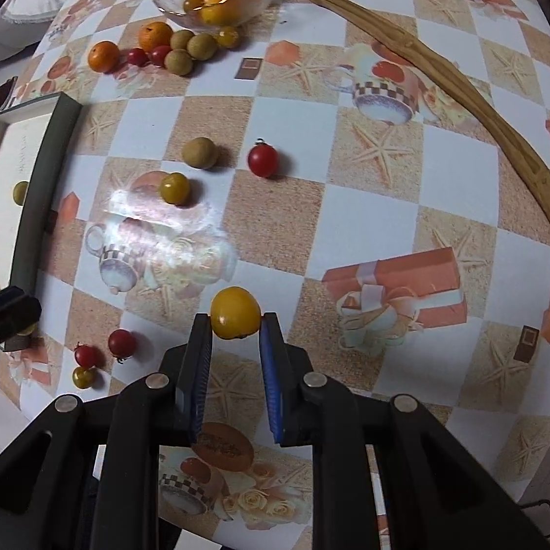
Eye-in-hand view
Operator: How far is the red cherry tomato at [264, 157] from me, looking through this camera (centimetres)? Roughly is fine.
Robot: about 19 cm
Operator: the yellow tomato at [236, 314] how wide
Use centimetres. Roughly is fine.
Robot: about 2 cm
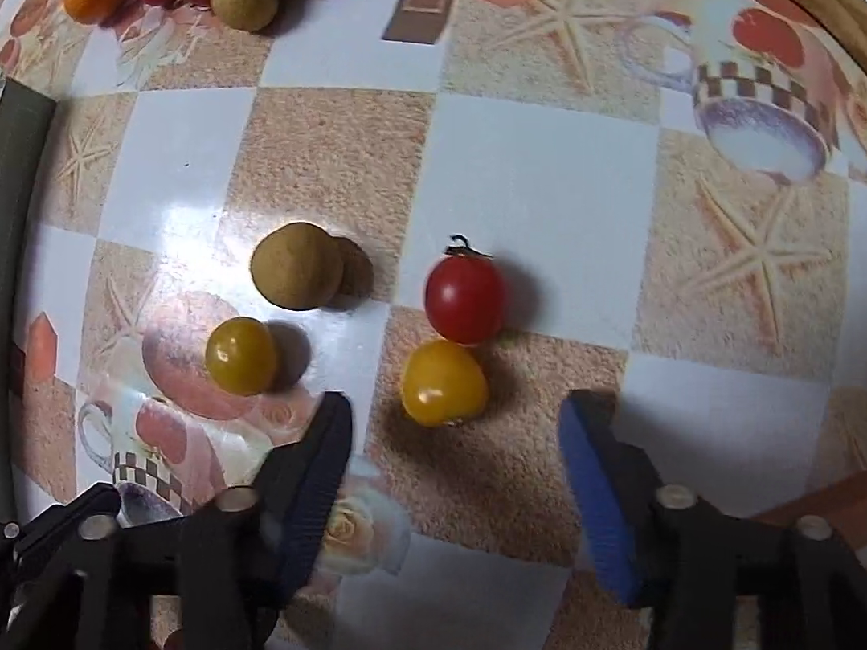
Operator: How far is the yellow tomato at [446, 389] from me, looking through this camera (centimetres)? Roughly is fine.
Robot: about 12 cm
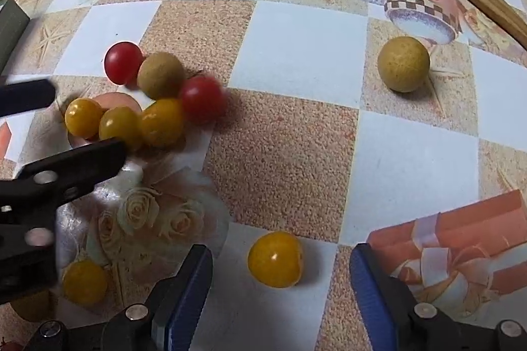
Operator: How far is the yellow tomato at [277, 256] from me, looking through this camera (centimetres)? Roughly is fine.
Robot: about 11 cm
